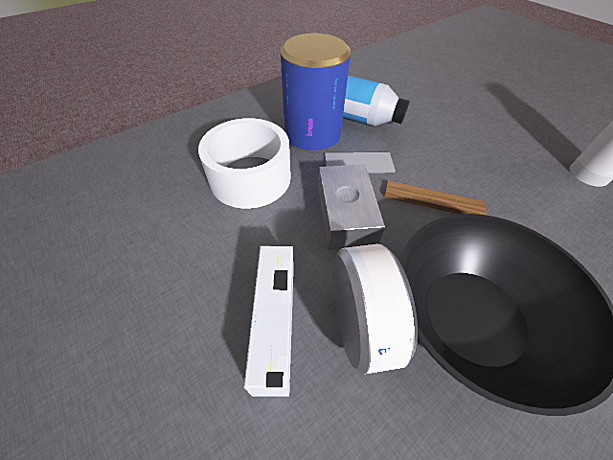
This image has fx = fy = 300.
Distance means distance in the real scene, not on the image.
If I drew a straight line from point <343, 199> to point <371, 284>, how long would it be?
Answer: 131 mm
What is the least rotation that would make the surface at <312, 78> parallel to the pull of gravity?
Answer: 0°
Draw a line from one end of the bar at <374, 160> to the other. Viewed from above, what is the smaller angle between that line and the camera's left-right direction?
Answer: 2°
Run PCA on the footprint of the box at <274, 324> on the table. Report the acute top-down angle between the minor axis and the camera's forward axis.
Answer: 90°
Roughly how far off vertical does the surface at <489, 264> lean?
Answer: 46°
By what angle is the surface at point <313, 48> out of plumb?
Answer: 90°
